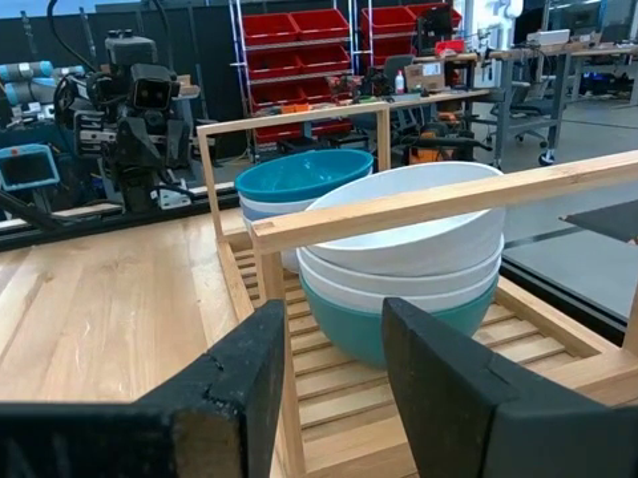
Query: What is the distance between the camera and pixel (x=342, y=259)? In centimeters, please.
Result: 27.5
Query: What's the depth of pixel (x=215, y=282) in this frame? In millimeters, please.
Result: 499
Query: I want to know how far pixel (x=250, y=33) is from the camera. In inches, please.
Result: 166.6
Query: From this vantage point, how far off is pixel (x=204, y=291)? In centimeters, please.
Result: 48.1
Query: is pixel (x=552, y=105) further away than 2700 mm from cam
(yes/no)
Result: Yes.
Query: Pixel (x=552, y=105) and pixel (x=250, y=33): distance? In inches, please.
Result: 117.6
